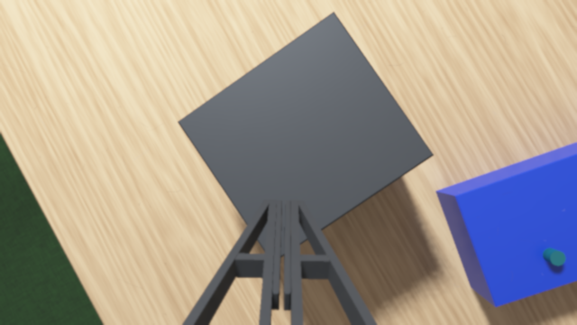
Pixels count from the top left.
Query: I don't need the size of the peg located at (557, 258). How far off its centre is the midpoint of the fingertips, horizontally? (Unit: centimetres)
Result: 13
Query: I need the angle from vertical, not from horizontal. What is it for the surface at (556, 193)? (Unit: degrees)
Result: 90
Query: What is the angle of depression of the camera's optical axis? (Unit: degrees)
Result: 86
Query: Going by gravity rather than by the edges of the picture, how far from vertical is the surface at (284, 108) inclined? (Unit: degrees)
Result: 90
